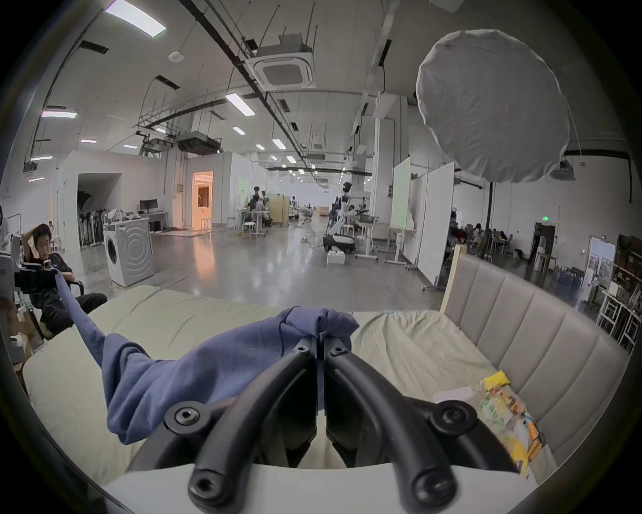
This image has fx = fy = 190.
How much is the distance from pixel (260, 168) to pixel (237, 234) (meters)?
3.29
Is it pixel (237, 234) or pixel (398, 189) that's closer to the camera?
pixel (398, 189)
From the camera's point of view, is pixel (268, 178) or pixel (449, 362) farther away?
pixel (268, 178)
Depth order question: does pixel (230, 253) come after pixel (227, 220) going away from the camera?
no
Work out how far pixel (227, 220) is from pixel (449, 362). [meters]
7.18
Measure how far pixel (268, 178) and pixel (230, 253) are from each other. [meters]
4.69
